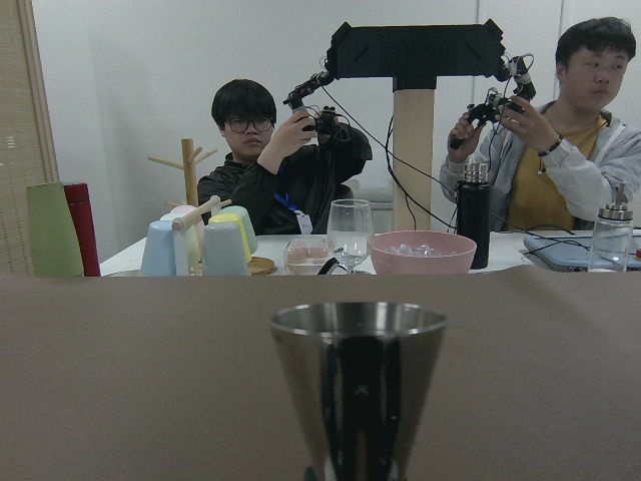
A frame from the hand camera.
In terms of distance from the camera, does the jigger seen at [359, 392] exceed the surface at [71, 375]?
No.
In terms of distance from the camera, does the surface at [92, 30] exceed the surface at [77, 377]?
Yes.
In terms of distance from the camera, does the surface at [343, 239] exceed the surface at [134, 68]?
No.
